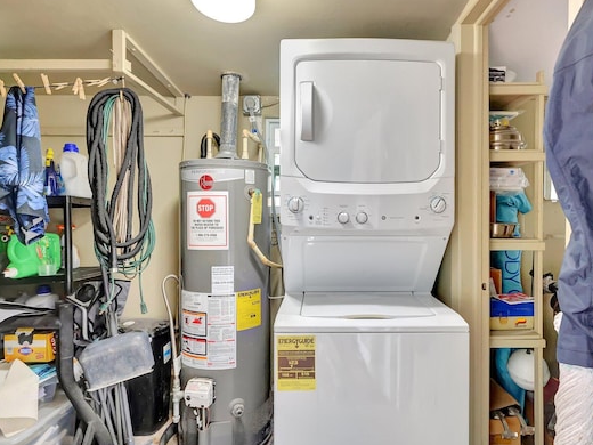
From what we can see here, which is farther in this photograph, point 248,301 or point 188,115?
point 188,115

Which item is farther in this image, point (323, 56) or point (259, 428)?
point (259, 428)

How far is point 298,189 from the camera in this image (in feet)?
4.26

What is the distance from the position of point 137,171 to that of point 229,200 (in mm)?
433

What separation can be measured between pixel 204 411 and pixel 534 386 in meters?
1.42

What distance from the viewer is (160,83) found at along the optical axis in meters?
1.98

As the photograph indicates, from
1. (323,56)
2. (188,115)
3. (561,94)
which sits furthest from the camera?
(188,115)

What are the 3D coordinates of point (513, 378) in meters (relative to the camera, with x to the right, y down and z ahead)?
(0.96, 0.69, 1.44)

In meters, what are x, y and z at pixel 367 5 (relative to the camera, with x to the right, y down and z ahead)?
(0.27, -0.81, 1.23)

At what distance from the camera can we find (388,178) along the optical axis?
1274 millimetres

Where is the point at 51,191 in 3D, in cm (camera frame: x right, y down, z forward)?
(-108, -14, 157)

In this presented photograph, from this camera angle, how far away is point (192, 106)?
218 cm

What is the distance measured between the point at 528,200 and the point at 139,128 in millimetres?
1730

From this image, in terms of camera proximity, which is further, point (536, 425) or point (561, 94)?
point (536, 425)

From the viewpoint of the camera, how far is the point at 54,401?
148 centimetres

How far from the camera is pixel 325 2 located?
1224 mm

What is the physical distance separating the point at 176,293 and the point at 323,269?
46.4 inches

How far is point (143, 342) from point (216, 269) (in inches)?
16.5

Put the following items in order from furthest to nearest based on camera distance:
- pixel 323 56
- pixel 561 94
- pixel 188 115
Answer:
1. pixel 188 115
2. pixel 323 56
3. pixel 561 94

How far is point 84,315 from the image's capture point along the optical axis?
4.77 feet

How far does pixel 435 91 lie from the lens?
1.26 meters

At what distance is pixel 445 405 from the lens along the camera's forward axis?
3.50 ft

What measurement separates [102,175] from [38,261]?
57 centimetres
